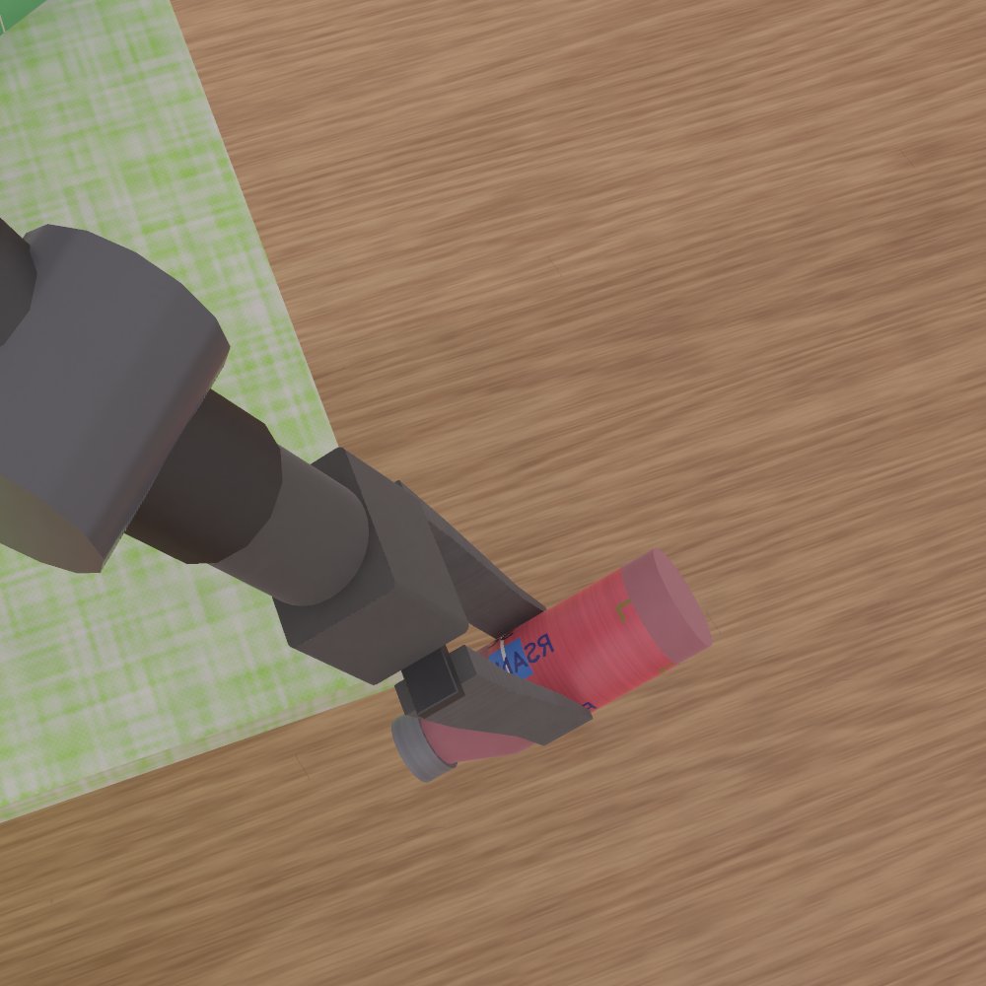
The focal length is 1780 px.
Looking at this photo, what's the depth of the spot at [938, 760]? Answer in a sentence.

The spot at [938, 760] sits about 156.5 centimeters away.

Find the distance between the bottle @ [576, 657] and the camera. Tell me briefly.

Close to 70.3 centimeters.

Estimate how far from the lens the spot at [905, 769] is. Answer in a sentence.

I'd estimate 156.0 centimeters.

